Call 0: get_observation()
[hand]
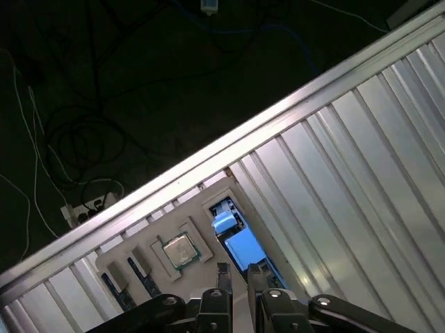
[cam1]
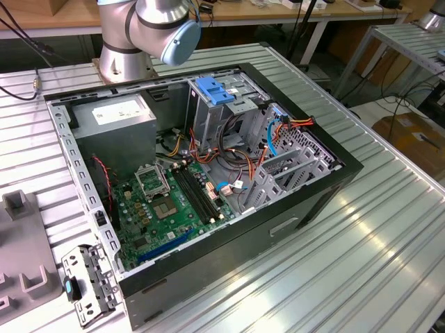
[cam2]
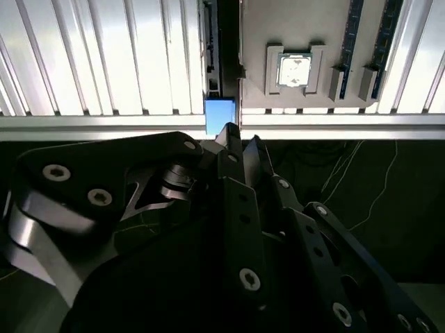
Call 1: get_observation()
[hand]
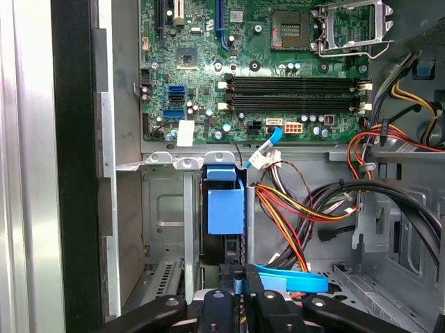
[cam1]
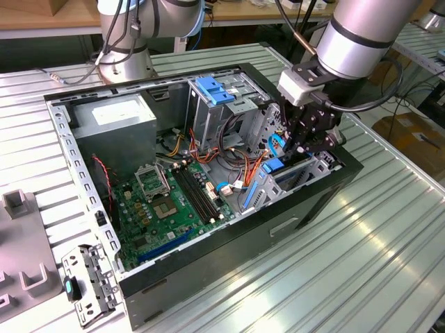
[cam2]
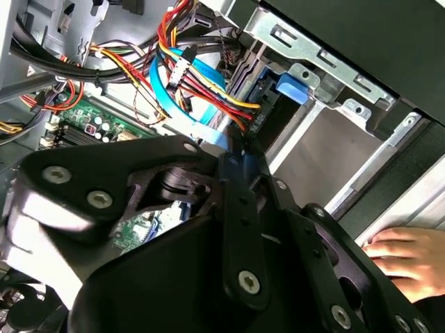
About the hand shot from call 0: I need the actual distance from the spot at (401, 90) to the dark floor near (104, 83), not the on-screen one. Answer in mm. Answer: 1128 mm.
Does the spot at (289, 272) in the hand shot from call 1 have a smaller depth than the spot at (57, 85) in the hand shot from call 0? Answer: Yes.
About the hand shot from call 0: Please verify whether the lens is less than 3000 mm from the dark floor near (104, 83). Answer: Yes.
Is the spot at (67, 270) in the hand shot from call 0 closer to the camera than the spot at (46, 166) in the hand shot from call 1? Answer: No.
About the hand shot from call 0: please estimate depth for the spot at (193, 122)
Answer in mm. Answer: 1184 mm.
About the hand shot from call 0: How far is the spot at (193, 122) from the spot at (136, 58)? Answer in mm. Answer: 361 mm.
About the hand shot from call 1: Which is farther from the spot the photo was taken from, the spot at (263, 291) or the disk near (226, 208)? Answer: The disk near (226, 208).
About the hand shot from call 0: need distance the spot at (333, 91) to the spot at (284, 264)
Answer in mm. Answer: 236 mm.
